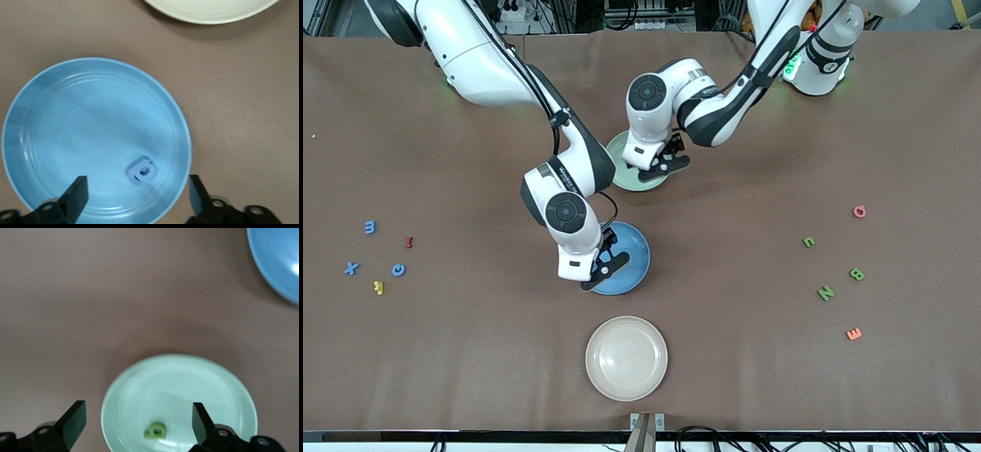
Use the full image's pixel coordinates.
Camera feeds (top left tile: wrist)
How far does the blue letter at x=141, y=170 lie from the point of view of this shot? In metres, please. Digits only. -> 0.211
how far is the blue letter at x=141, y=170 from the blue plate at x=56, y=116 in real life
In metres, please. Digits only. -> 0.114
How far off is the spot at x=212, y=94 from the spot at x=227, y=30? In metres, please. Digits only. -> 0.069
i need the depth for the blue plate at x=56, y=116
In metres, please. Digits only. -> 0.200
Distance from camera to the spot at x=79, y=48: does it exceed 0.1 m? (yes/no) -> Yes.
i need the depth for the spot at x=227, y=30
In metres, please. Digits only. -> 0.189
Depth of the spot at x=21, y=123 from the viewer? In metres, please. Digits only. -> 0.191
